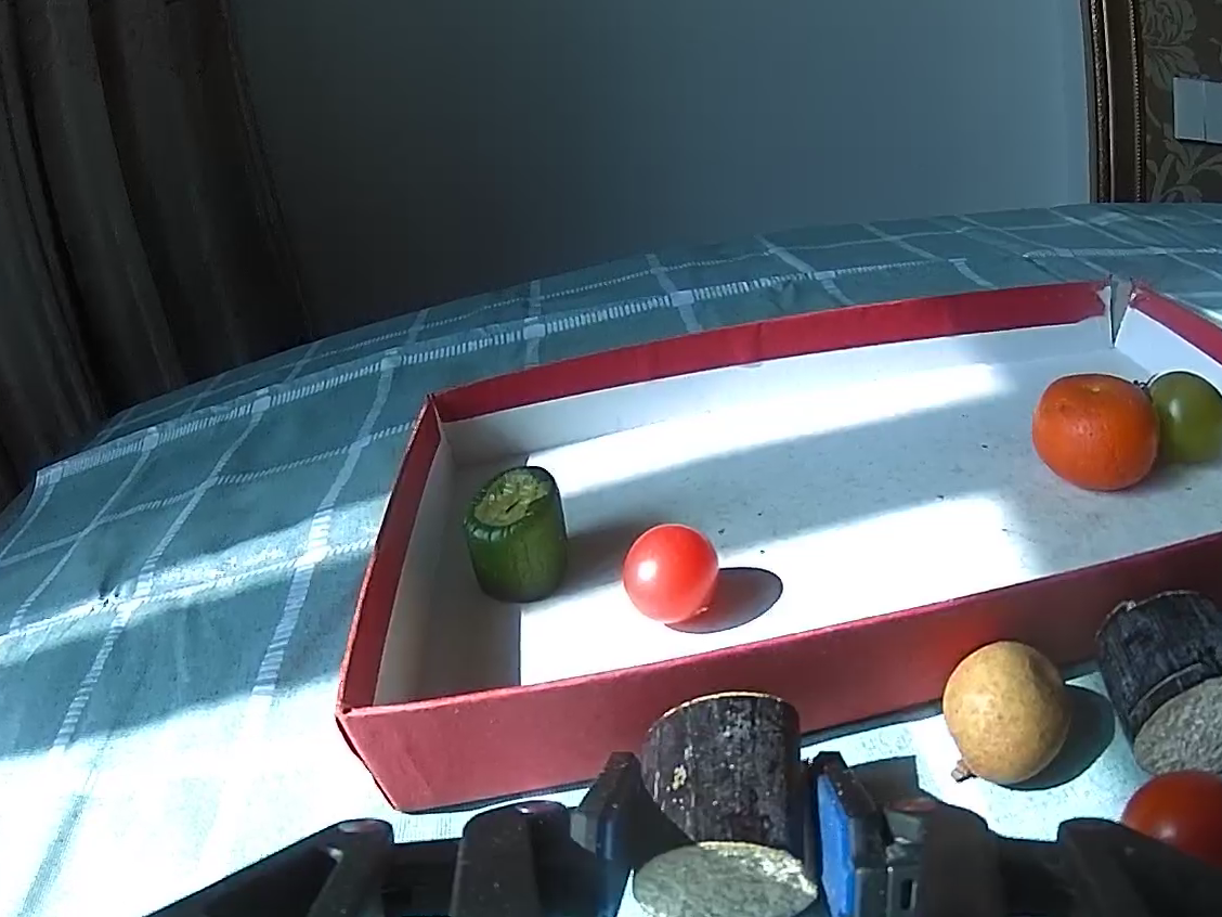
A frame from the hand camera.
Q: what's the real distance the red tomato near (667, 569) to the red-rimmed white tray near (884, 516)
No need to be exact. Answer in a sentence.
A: My estimate is 8 centimetres.
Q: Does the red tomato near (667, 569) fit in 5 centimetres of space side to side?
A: yes
